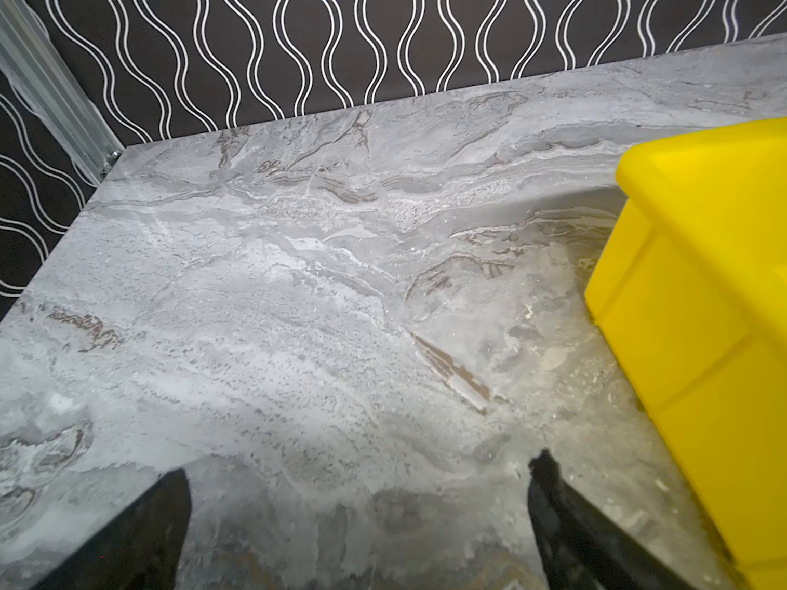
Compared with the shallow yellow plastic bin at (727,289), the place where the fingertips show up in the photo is lower.
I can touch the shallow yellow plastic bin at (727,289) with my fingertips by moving 10 cm to the right, 5 cm up and 3 cm forward.
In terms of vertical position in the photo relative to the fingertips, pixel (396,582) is further down.
